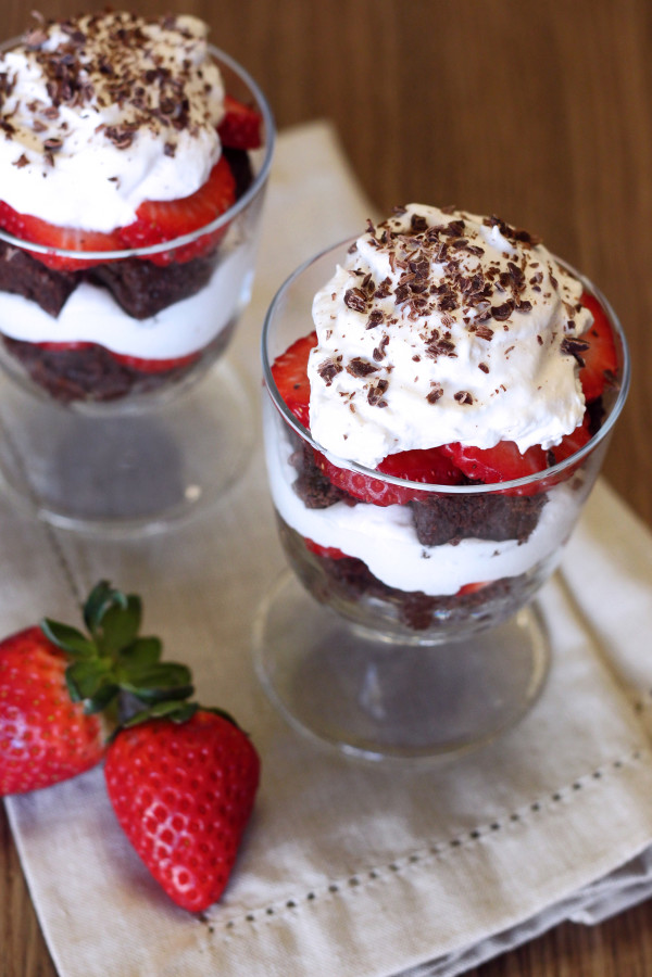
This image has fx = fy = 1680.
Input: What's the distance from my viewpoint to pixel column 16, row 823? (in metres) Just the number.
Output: 0.429
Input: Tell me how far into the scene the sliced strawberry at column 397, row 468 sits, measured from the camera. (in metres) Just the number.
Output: 0.375
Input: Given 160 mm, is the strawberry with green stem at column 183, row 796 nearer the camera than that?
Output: No.
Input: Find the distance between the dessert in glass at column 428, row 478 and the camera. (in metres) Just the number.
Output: 0.377
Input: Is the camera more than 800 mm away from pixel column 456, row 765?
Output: No.
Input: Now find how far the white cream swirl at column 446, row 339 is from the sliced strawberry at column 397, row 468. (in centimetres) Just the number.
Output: 3.1
